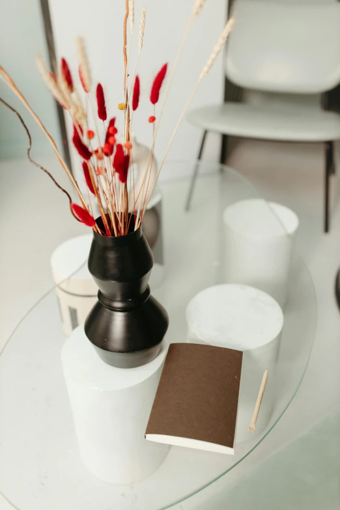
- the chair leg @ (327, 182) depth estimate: 105.8 inches
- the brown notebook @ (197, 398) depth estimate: 52.0 inches
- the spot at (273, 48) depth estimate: 115.0 inches
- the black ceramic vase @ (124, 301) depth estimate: 51.3 inches
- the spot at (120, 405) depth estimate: 54.1 inches
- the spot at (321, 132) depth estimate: 97.7 inches
